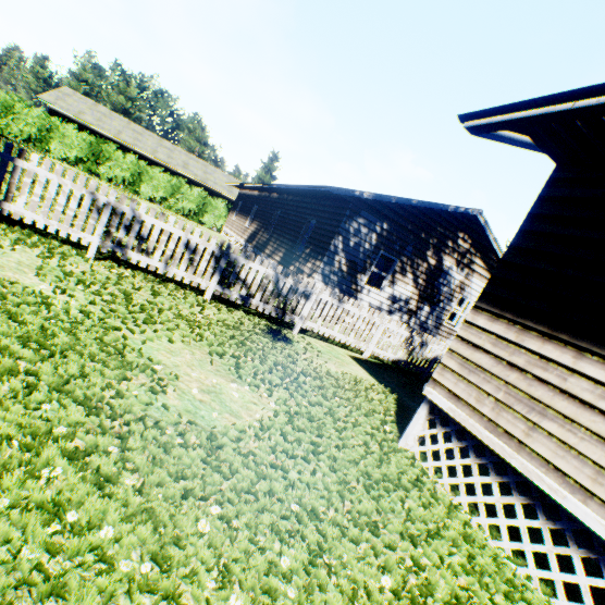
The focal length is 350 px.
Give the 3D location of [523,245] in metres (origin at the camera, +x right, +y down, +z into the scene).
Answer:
(2.92, -0.75, 4.71)

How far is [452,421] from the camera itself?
4757 mm

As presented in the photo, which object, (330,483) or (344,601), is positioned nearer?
(344,601)

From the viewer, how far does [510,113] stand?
4.06 metres

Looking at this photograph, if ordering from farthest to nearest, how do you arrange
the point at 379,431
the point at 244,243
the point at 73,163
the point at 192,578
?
the point at 73,163 → the point at 244,243 → the point at 379,431 → the point at 192,578

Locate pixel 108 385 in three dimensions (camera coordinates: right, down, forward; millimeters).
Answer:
(-1845, 794, 3229)

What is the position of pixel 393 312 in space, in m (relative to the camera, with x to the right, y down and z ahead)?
(3.90, 0.47, 15.13)

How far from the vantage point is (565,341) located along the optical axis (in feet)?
12.8

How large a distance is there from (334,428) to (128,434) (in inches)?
113

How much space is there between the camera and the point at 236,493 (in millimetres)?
2721

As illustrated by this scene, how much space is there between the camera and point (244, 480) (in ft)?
9.50

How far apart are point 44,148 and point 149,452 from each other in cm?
3204

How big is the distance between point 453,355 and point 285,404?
248 centimetres

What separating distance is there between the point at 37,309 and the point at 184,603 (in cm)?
356

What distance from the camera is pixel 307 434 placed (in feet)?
13.9

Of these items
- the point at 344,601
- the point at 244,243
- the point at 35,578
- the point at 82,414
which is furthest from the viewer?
the point at 244,243

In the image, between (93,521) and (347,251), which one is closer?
(93,521)

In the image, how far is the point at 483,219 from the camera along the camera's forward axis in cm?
1456

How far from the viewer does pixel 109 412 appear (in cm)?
295

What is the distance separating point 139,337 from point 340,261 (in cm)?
973

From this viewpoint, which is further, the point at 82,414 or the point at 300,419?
the point at 300,419

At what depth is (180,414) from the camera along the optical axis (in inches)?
133

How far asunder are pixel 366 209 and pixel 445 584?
11870 millimetres
